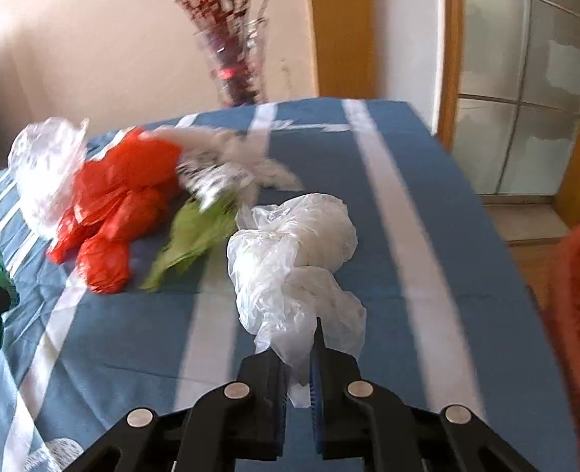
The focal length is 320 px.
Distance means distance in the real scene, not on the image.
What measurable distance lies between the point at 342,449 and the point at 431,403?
0.095m

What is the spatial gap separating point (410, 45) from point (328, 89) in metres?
0.266

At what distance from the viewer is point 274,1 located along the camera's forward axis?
2.109 ft

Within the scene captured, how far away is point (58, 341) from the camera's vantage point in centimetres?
17.5

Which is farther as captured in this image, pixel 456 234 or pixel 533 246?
pixel 533 246

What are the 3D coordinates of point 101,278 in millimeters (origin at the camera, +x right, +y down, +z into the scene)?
(-139, 30, 201)

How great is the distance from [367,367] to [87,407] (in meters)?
0.167

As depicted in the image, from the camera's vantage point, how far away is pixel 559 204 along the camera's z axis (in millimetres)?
1243

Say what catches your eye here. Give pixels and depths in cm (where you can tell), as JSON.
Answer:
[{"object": "clear crumpled bag", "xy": [44, 168]}, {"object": "bed", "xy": [401, 234], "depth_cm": 22.2}, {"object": "white bag", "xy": [294, 265], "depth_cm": 11.8}, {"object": "wood-framed glass door", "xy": [529, 71]}, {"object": "red bag", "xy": [115, 219], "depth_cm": 22.5}, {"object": "light green bag", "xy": [192, 240]}]

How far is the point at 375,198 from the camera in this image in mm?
258

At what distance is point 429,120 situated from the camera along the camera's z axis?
85.1 cm

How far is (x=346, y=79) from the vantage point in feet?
2.527

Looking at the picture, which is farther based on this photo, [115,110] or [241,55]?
[115,110]

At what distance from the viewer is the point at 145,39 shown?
697mm

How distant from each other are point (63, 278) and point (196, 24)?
1.465 ft

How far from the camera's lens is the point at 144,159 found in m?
0.252

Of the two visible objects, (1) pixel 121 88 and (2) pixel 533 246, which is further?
(2) pixel 533 246

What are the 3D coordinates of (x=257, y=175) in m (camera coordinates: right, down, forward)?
(-0.029, -0.056, 0.284)
